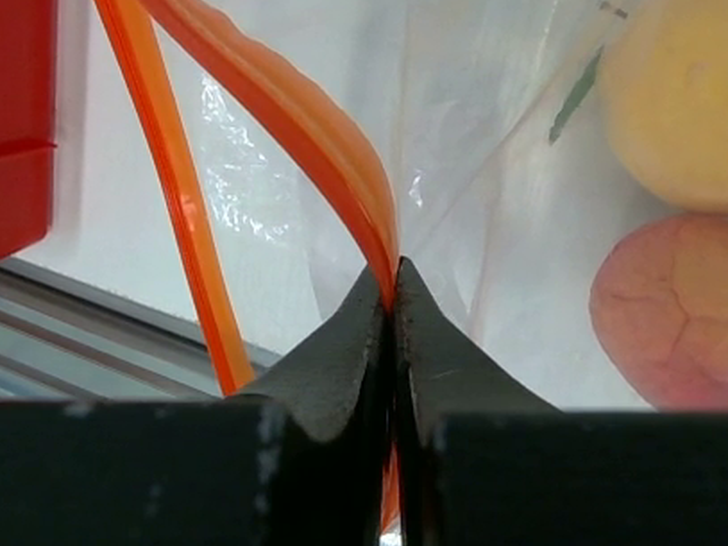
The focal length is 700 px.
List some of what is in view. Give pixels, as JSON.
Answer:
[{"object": "orange-red zipper", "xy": [321, 144]}, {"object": "pink fruit", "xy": [696, 312]}]

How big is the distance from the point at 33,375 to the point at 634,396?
1.058ft

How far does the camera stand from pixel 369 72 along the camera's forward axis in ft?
0.956

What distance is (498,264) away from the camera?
0.991 ft

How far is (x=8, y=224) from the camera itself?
1.076 ft

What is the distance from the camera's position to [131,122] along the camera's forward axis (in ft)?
1.102

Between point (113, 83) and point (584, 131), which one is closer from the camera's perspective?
point (584, 131)

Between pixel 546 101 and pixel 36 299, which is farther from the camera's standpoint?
pixel 36 299

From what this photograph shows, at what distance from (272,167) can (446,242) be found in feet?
0.284

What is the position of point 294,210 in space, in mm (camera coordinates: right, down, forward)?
(-32, -29, 325)

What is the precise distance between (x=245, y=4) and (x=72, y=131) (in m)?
0.114

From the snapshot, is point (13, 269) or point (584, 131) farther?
point (13, 269)

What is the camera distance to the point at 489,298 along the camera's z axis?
0.309m

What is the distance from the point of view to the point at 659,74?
0.705 feet

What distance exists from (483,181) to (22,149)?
0.208m

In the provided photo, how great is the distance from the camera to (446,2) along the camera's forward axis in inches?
10.74

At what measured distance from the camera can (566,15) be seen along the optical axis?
261mm

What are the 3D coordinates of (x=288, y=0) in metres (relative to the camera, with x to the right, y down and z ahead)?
(-0.032, -0.116, 0.292)
